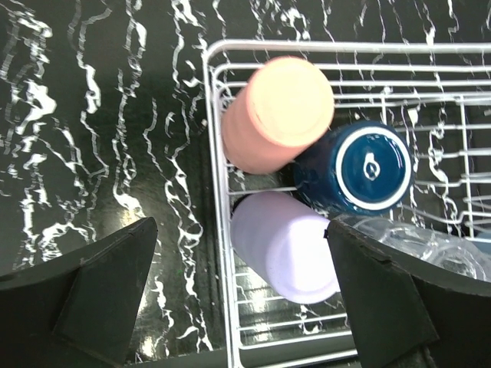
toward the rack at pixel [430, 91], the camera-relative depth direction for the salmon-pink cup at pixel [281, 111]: farther
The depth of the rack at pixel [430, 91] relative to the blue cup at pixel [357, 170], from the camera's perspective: farther.
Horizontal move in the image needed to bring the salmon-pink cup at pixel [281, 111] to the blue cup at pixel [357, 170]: right.
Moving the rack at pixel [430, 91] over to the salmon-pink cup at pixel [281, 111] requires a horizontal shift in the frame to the left.
